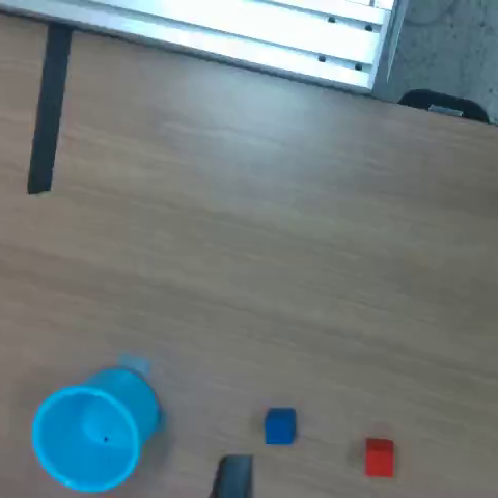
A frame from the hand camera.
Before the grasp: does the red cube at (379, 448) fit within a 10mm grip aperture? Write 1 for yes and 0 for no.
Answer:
0
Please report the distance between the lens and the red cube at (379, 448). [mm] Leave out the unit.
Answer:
592
